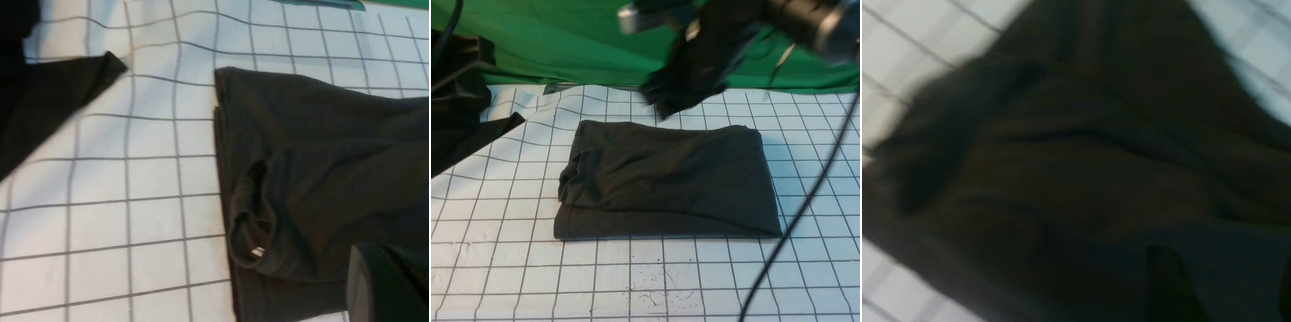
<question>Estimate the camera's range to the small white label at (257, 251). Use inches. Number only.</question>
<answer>13.4</answer>
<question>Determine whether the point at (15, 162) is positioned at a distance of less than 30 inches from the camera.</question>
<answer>Yes</answer>
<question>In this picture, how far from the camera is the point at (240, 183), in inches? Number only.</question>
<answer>14.1</answer>
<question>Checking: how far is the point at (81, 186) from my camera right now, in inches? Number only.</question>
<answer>13.6</answer>
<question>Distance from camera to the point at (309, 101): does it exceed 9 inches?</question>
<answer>Yes</answer>
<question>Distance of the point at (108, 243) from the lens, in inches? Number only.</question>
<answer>13.2</answer>
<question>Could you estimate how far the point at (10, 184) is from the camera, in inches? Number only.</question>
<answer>12.5</answer>
